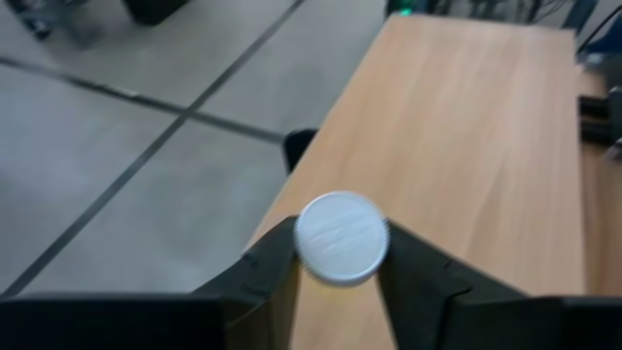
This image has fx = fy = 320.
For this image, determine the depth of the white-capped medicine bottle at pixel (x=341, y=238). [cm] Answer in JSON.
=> {"result_cm": 8.7}
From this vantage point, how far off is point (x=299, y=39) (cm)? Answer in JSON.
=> {"result_cm": 223.2}
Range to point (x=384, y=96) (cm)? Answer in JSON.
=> {"result_cm": 28.9}
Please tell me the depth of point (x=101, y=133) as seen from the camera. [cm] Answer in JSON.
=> {"result_cm": 186.0}
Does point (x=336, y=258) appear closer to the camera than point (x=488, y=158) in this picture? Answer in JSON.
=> {"result": true}
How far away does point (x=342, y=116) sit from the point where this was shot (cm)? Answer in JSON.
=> {"result_cm": 28.0}
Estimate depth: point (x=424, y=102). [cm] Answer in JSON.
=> {"result_cm": 27.7}
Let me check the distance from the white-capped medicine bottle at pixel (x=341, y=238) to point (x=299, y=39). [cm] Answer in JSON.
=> {"result_cm": 236.8}
